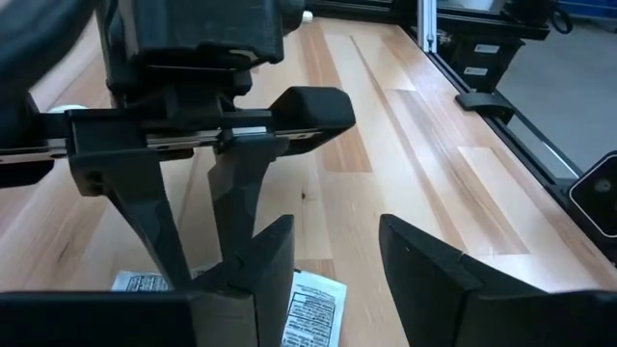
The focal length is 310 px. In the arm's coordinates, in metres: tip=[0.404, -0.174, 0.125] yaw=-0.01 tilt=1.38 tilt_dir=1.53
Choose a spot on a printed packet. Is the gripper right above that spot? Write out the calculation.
Printed packet: at (313, 308)
Where the gripper would land: (312, 339)
Offset right in the picture ≈ 0.001 m
Offset up in the picture ≈ 0.014 m
Picture right, in the arm's axes = (cos(yaw), sin(yaw)) = (cos(-0.01), sin(-0.01)) = (1.000, -0.010)
Picture up, in the arm's axes = (-sin(yaw), cos(yaw)) = (0.010, 1.000)
Move = offset right × picture right + offset up × picture up = 0.001 × (1.000, -0.010) + 0.014 × (0.010, 1.000) = (0.001, 0.014) m
New position = tip + move = (0.404, -0.174) + (0.001, 0.014) = (0.405, -0.160) m
Length of the move = √(0.001² + 0.014²) = 0.014 m
Lined up (within 0.02 m)? 0.014 < 0.02, so yes
